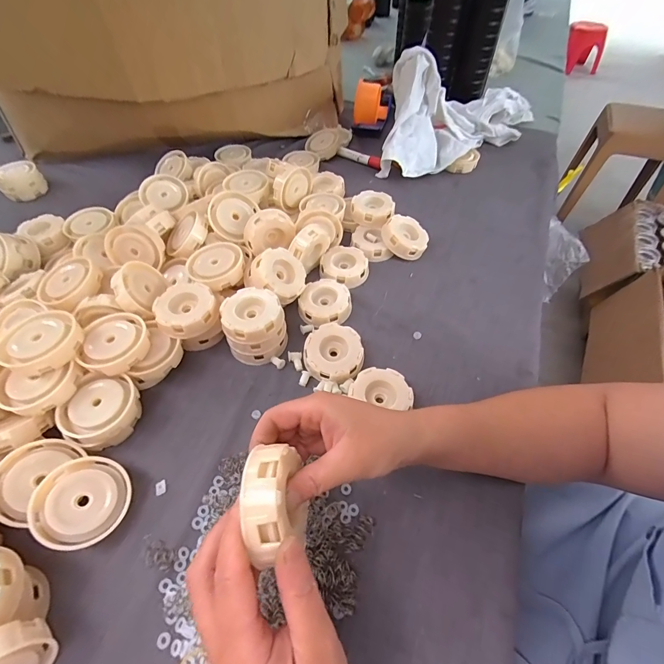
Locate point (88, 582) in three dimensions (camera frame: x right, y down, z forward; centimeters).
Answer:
(-19.3, 19.9, 27.3)

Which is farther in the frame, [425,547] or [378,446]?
[425,547]

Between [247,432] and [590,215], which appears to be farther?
[590,215]

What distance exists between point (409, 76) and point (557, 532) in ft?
2.125

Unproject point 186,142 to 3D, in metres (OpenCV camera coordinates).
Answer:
(-0.286, -0.371, 0.675)

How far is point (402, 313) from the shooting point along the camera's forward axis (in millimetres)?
434

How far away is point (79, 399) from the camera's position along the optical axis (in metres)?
0.328

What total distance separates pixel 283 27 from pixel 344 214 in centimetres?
30.5

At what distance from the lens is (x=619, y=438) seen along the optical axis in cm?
26.3

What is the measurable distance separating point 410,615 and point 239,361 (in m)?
0.282

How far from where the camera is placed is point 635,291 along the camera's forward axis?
3.033 ft

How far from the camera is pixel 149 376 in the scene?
1.168 ft

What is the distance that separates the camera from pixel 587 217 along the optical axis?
1.493m

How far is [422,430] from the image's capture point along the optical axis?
245 millimetres

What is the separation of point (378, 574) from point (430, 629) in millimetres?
48

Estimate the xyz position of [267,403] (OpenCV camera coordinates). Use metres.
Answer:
(-0.069, 0.076, 0.367)

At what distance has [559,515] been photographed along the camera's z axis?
0.390 meters

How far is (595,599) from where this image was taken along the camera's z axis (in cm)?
34.3

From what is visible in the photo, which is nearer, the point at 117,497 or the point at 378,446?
the point at 378,446

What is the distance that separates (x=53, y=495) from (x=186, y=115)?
0.597 meters

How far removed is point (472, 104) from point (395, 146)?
28.0cm

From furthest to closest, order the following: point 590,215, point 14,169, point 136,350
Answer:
point 590,215 → point 14,169 → point 136,350

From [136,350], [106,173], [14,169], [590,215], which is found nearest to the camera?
[136,350]
